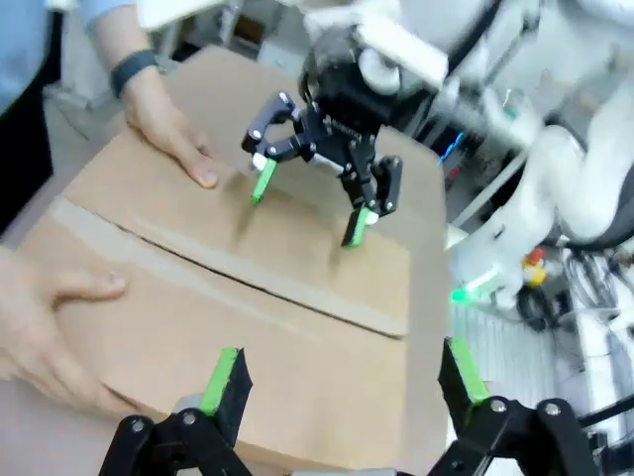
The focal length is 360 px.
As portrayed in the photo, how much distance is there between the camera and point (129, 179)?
0.978 feet

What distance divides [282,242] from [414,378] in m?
0.246

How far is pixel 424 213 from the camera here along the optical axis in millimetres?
630

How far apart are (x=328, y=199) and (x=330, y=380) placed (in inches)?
12.46

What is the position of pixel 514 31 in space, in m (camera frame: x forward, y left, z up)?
(1.838, -1.282, 1.512)

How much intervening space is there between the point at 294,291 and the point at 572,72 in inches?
119.07

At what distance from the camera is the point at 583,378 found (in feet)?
2.220

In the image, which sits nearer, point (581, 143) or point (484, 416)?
point (484, 416)

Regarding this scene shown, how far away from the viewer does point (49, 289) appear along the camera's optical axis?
0.637 feet

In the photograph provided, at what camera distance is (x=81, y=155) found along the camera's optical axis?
39.9 cm

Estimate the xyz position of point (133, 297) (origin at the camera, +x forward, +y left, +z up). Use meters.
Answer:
(0.241, 0.143, -0.031)

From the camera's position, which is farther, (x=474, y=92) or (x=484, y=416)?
(x=474, y=92)

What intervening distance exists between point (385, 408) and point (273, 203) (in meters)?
0.218

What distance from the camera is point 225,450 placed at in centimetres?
7.7

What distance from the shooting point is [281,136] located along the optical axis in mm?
585

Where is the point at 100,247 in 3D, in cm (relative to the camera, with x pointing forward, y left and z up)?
(25.1, 18.1, 0.7)

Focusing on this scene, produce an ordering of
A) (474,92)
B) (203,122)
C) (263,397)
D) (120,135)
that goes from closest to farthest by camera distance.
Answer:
(263,397) < (120,135) < (203,122) < (474,92)

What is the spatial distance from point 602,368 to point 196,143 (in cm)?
98.1

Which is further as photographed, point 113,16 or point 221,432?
point 113,16

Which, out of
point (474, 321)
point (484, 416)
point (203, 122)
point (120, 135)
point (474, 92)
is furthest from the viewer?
point (474, 92)

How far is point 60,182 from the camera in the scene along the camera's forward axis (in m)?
0.363

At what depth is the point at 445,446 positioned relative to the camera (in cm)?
38.5

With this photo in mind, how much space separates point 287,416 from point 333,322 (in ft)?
0.306
